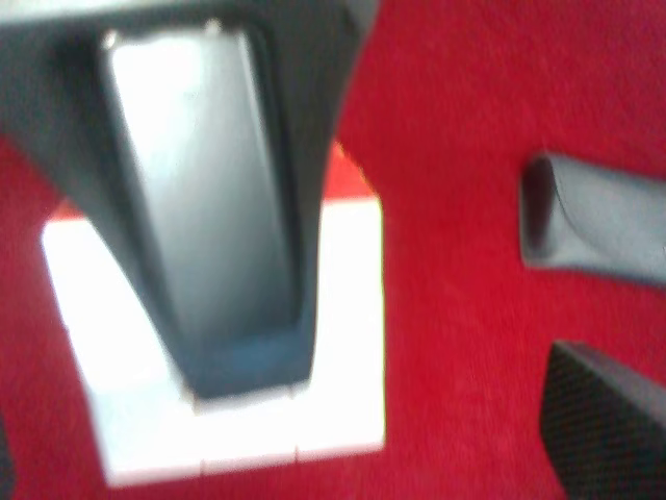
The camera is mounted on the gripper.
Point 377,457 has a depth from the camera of 14.0 in.
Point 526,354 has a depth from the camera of 14.5 in.
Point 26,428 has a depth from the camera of 13.2 in.
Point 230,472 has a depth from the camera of 13.6 in.
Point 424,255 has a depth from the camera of 14.4 in.
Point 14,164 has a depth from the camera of 14.3 in.
